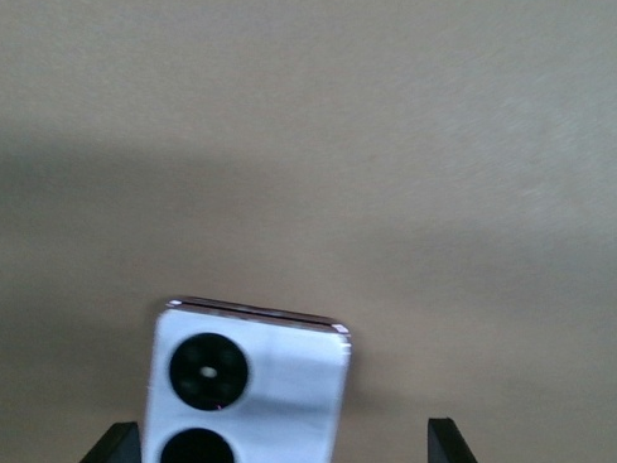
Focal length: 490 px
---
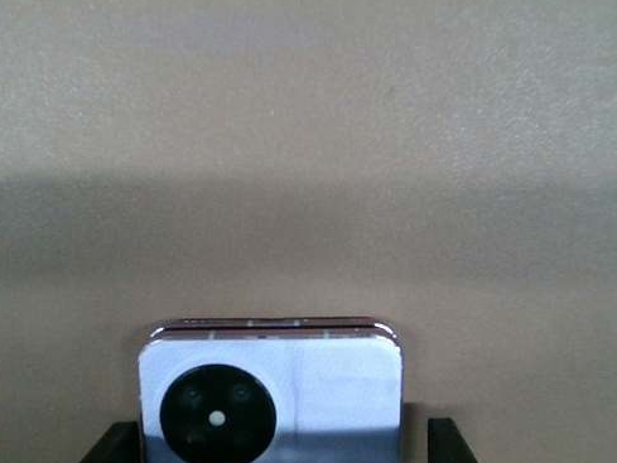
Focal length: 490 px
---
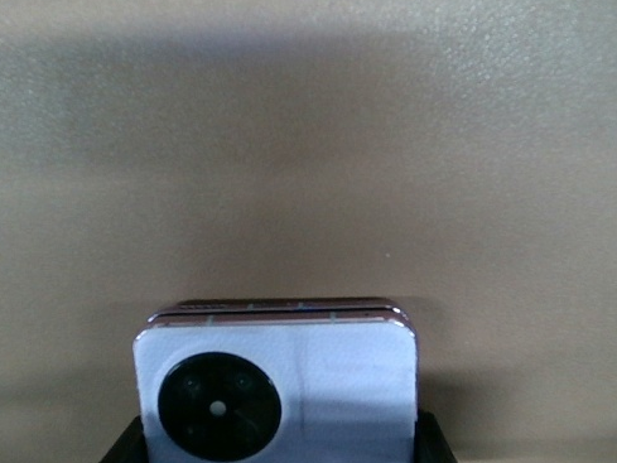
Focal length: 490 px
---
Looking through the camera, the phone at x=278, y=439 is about 12.2 centimeters away.
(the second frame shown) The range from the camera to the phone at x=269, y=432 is 12.8 centimeters.
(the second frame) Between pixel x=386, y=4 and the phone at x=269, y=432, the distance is 12.1 centimeters.
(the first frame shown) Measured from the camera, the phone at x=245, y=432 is 18.3 centimeters away.
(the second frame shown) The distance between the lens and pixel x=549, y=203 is 14.3 centimeters.
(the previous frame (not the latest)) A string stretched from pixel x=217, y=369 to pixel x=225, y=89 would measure 7.6 centimeters.
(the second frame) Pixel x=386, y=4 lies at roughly 13.6 centimeters from the camera.
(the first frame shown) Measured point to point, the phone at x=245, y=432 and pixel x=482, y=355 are 10.2 centimeters apart.
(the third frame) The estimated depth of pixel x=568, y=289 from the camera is 12.9 centimeters.
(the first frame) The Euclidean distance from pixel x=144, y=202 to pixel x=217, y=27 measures 7.2 centimeters.
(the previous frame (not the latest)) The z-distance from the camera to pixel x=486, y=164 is 14.2 centimeters.
